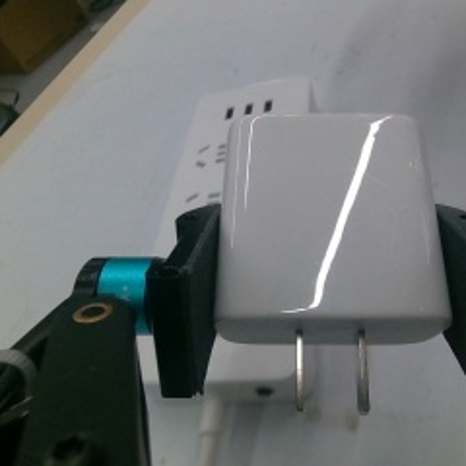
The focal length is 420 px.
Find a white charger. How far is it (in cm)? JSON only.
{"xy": [331, 266], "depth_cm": 9.1}
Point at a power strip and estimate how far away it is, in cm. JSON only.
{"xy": [251, 371], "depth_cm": 17.8}
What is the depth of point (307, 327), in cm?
9.0
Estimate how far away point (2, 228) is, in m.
0.333
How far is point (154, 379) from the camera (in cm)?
21.8
